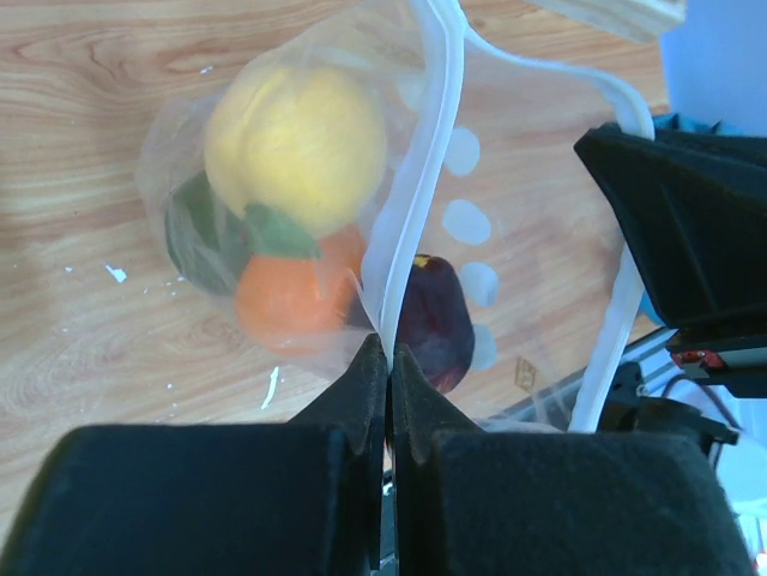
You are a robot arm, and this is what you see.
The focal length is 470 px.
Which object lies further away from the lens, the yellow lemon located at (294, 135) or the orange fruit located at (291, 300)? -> orange fruit
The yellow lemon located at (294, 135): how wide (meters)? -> 0.075
